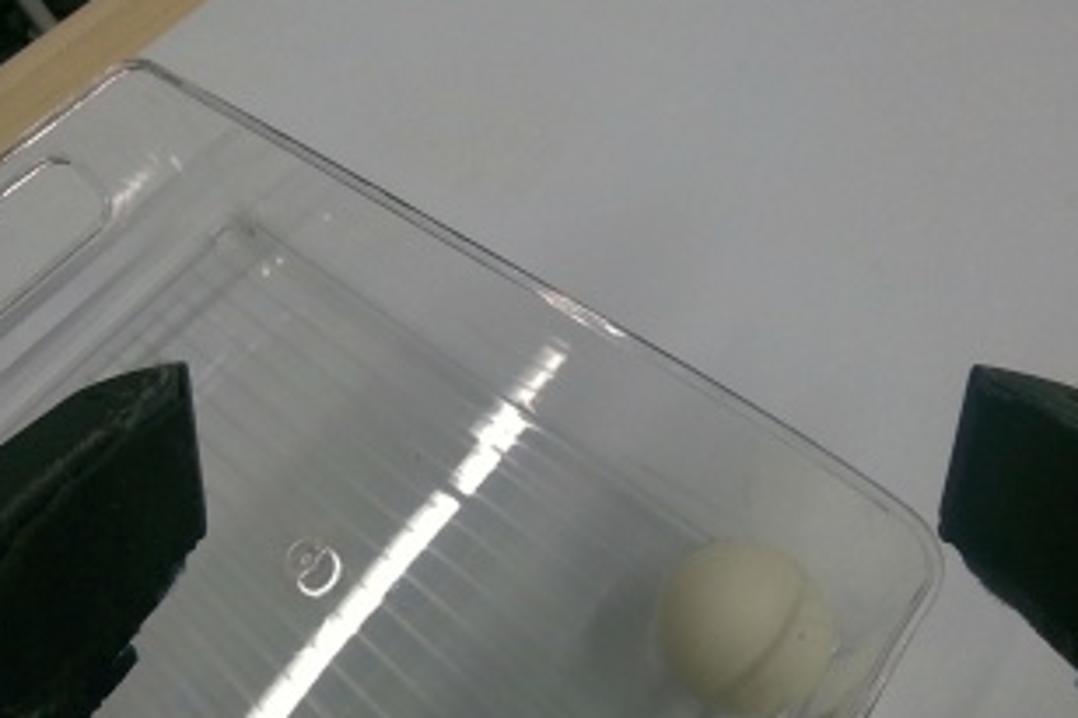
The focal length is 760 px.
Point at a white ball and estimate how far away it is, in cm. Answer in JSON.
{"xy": [747, 635], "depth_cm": 16.8}
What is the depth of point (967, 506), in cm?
8.7
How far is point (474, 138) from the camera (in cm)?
31.0
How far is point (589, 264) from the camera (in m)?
0.274
